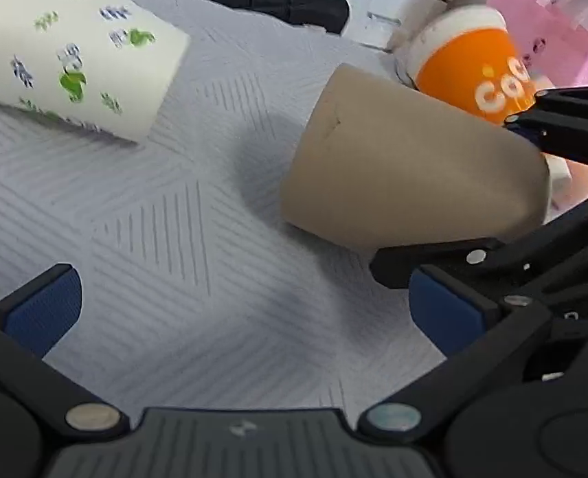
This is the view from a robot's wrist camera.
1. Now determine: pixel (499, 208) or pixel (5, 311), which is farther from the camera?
Pixel (499, 208)
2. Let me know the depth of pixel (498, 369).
8.0 centimeters
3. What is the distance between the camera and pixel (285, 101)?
29.0 centimeters
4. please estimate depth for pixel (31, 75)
16.6 centimeters
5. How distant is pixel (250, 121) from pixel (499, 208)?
14.0 centimeters
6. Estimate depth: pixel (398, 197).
19.1 centimeters
